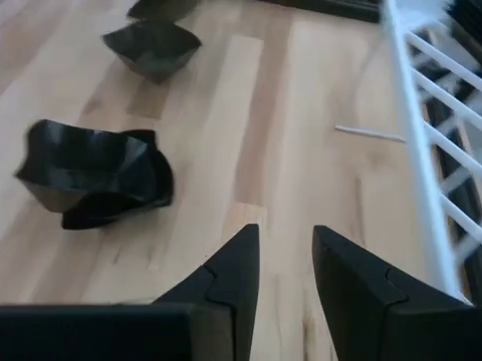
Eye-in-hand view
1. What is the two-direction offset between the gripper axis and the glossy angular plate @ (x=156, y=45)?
Left by 12.7 cm; up by 7.2 cm.
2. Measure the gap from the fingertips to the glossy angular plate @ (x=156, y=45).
34.6 cm.
